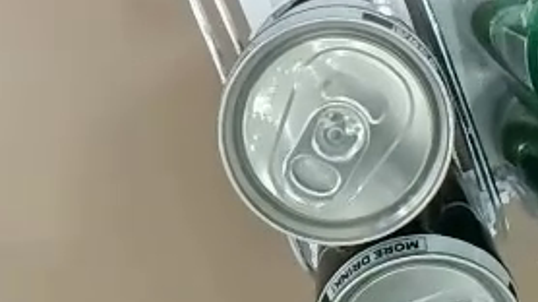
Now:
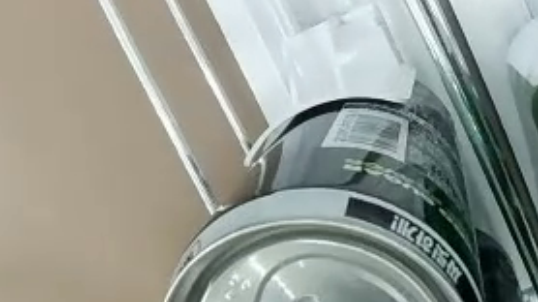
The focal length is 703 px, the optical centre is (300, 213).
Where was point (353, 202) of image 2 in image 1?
[365, 15]
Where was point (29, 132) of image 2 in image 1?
[35, 32]
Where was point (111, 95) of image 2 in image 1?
[114, 2]
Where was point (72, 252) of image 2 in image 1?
[62, 142]
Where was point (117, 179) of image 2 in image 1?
[111, 76]
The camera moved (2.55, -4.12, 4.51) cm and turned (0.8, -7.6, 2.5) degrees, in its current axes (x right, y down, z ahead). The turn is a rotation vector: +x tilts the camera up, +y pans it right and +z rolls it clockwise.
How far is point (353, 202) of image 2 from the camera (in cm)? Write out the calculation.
Same point in image 1: (365, 15)
Lens distortion: too large to triangulate
Depth by eye ≈ 10.6 cm
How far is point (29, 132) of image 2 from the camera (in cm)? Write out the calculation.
Same point in image 1: (35, 32)
Lens distortion: too large to triangulate
Depth by eye ≈ 26.9 cm
